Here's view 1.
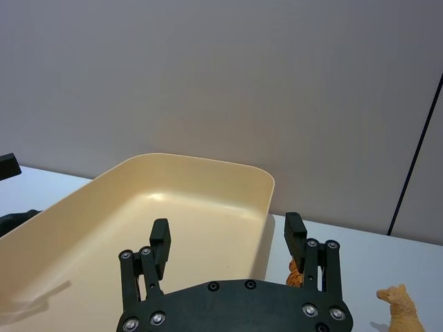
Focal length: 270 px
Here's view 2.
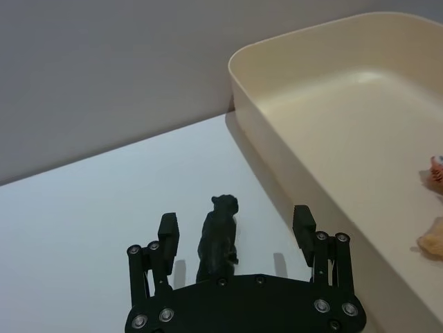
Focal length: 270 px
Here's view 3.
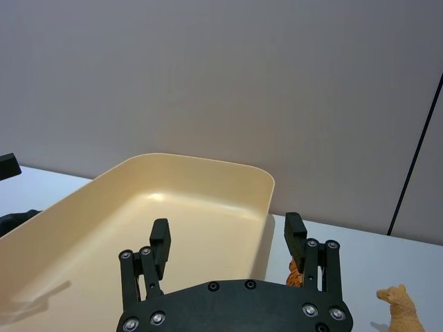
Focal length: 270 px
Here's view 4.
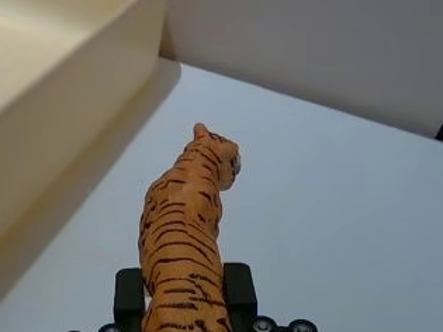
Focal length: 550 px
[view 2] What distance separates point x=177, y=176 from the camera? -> Roughly 289 millimeters.
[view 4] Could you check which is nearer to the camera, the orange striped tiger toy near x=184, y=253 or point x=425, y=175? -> The orange striped tiger toy near x=184, y=253.
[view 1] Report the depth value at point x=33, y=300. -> Roughly 299 millimeters.
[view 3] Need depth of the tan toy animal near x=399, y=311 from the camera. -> Roughly 241 millimeters.
